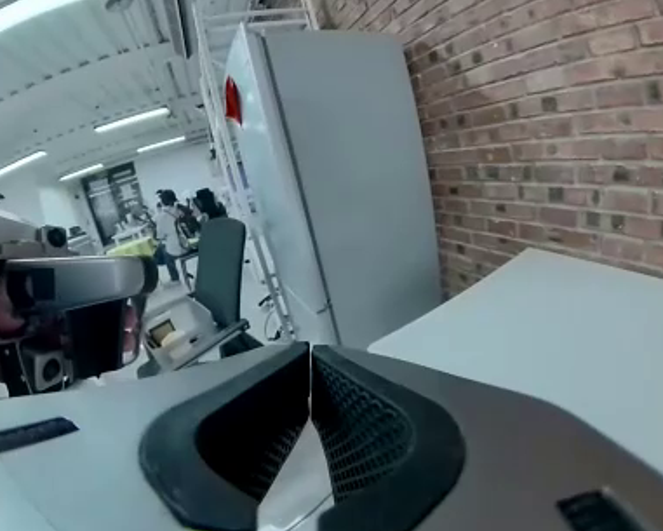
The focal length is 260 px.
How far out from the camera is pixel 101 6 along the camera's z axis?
988mm

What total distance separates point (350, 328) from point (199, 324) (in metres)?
0.62

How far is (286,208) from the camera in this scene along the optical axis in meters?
0.70

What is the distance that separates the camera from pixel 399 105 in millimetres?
746

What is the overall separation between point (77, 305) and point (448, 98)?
39.21 inches

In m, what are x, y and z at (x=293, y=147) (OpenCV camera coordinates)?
(-0.100, -0.311, 0.638)

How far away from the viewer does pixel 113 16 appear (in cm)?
116.4

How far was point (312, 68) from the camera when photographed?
59.1 cm

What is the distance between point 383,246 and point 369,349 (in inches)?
16.29

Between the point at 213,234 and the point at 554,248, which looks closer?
the point at 554,248

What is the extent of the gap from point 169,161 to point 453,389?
4168 millimetres

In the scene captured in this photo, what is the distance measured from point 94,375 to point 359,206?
0.73 m

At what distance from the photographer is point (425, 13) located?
60.0 centimetres

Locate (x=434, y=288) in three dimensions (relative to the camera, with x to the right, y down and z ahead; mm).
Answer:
(417, 100, 1054)

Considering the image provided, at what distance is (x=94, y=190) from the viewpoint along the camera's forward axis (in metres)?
2.93

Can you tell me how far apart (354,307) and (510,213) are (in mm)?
583

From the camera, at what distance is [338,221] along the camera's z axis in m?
0.77

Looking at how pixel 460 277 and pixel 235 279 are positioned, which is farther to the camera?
pixel 460 277

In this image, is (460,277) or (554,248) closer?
(554,248)

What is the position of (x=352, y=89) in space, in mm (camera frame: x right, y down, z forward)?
(70, -513, 661)

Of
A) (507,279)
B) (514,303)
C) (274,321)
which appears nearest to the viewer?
(514,303)

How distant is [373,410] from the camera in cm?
8.4

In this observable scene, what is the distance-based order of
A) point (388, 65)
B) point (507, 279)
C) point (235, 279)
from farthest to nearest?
point (235, 279), point (388, 65), point (507, 279)
